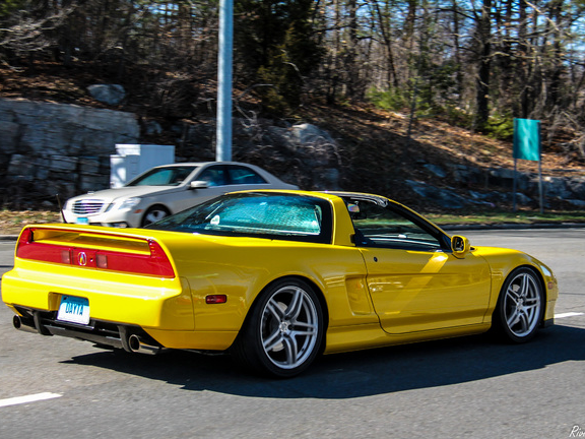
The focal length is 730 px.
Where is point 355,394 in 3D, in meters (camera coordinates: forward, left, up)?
(4.71, -0.41, -1.13)

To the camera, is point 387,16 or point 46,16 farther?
point 387,16

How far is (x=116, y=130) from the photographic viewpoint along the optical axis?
22633 mm

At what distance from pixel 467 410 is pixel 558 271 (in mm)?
8127

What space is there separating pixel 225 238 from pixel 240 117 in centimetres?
2168

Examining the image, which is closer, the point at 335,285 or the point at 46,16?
the point at 335,285

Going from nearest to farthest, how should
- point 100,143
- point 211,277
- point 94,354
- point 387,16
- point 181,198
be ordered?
1. point 211,277
2. point 94,354
3. point 181,198
4. point 100,143
5. point 387,16

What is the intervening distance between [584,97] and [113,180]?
1040 inches

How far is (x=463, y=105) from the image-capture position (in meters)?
38.6

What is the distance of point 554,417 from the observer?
14.4 feet

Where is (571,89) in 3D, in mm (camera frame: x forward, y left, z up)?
(36700, -14124, 6561)

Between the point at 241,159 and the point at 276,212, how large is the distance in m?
19.3

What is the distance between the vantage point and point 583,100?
36.4 meters

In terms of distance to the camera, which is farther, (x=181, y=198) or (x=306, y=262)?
(x=181, y=198)

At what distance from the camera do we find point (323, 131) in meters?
26.7

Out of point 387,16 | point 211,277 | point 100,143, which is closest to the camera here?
point 211,277

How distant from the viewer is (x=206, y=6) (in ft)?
85.7

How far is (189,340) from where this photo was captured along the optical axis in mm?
4501

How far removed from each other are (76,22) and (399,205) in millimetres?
22628

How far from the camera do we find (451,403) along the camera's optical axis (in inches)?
181

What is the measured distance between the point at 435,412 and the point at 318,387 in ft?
2.68

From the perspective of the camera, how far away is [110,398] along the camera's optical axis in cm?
444

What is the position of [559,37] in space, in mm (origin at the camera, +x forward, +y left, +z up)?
(32882, -12099, 8274)
